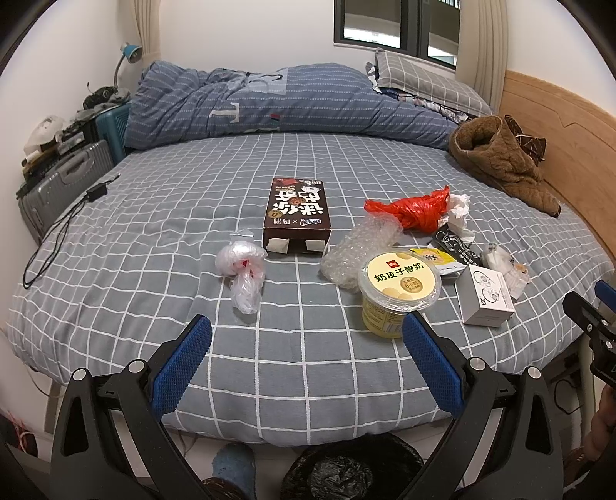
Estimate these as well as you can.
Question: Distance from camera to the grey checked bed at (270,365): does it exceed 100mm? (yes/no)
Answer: Yes.

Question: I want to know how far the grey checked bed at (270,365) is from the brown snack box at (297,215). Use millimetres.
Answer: Roughly 201mm.

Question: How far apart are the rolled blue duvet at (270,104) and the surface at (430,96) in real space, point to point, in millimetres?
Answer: Roughly 726mm.

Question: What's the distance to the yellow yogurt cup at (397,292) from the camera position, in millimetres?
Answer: Roughly 203mm.

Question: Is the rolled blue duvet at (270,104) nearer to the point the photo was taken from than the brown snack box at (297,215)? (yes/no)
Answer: No.

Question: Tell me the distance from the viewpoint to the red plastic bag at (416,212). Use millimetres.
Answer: Roughly 351mm.

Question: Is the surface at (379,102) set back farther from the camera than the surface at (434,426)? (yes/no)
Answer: Yes.

